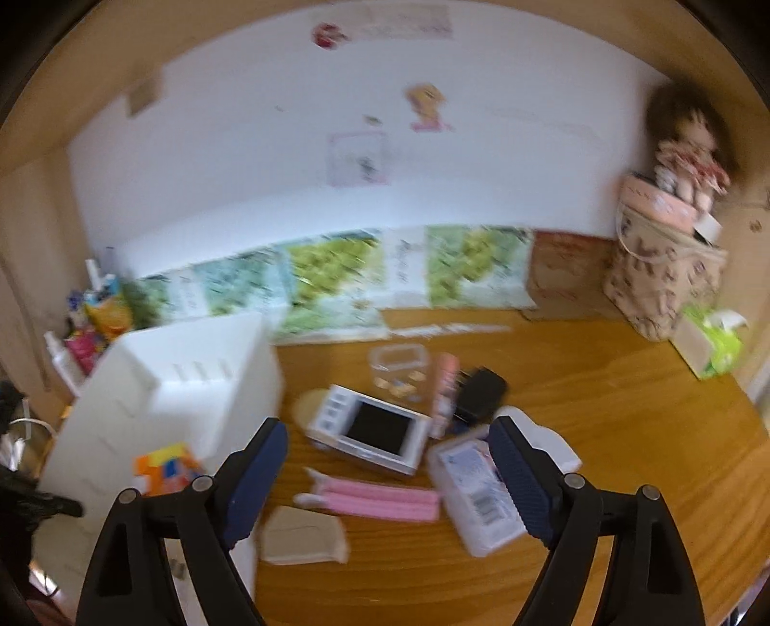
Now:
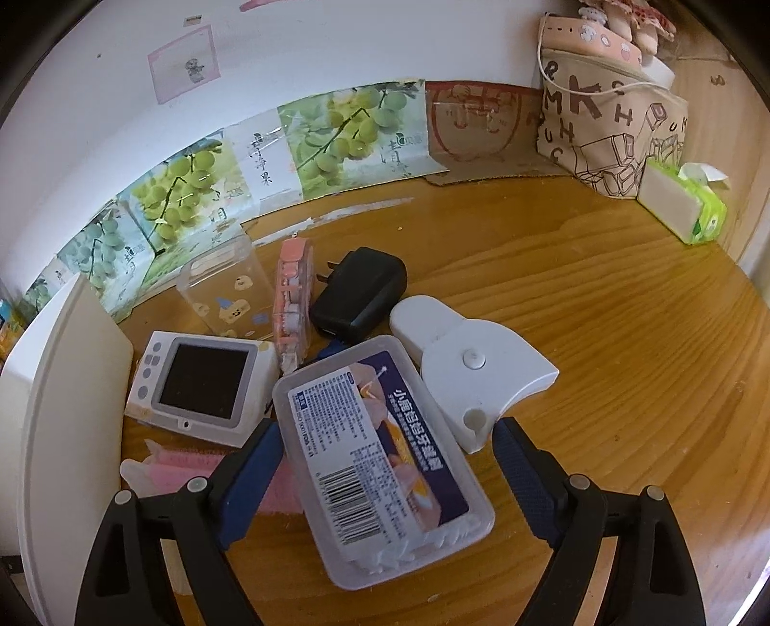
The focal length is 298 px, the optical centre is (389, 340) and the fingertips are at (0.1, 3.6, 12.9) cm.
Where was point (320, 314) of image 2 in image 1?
[459, 406]
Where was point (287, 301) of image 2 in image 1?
[440, 394]
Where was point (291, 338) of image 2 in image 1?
[439, 417]
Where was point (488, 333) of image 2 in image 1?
[547, 435]
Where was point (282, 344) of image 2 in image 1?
[433, 419]
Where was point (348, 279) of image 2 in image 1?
[475, 387]
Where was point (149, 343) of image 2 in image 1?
[331, 391]
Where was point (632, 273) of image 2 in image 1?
[647, 404]
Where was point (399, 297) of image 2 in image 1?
[499, 404]
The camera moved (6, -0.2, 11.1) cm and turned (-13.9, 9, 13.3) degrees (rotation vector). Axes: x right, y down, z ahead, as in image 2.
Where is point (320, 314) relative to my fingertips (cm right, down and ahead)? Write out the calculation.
Same point in image 1: (459, 406)
Lens distortion: small
Corrected for the turn = (459, 406) rotated by (13.9, -9, -13.3) degrees = (415, 321)
Disparity in x = 415 - 320 = 95 px
Pixels from centre = 415 - 389 = 26 px
Depth = (focal length * move right - pixels from centre * move ahead) / disparity = (298 * 6 - 26 * 11.1) / 95 = (1788 - 288.6) / 95 = 1499.4 / 95 = 15.8 cm
Right of the camera = (x - centre x) * depth / focal length = (320 - 389) * 15.8 / 298 = -3.7 cm
Down from the camera = (y - centre y) * depth / focal length = (314 - 340) * 15.8 / 298 = -1.4 cm
Offset = (right, down, depth) - fingertips = (-3.7, -1.4, 15.8) - (0.1, 3.6, 12.9) = (-3.8, -5.0, 2.9) cm
Would the fingertips close on that exact spot? no
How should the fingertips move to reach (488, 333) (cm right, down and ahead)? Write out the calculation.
Same point in image 1: (547, 435)
Lens distortion: too large to triangulate
Depth by eye ~ 13.5 cm
Right of the camera ~ 4.7 cm
Down from the camera ~ -0.3 cm
Offset = (right, down, depth) - fingertips = (4.7, -0.3, 13.5) - (0.1, 3.6, 12.9) = (4.6, -3.9, 0.6) cm
Would the fingertips close on that exact spot? no
